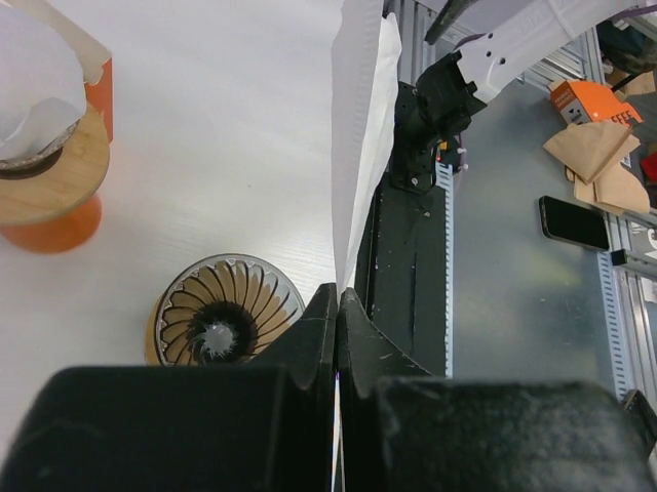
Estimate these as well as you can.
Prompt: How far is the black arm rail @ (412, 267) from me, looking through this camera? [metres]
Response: 0.564

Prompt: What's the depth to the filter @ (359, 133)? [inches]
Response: 4.9

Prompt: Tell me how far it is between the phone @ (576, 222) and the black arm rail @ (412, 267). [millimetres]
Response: 383

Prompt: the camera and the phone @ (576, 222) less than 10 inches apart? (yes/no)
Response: no

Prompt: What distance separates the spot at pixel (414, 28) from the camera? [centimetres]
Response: 73.3

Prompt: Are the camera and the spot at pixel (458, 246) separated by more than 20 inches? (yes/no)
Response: yes

